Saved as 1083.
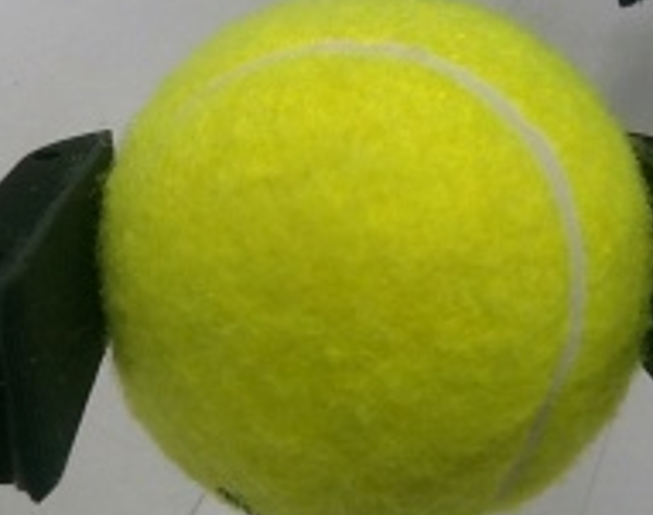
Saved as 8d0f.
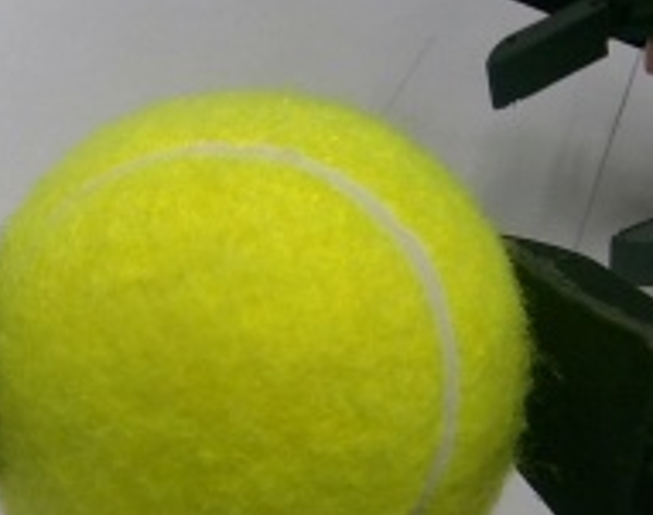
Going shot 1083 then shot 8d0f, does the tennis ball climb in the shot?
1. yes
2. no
2
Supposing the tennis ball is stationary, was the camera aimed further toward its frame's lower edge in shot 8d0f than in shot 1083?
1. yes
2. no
2
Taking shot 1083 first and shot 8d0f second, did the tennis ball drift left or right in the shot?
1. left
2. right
1
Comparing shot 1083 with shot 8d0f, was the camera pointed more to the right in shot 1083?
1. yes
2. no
2
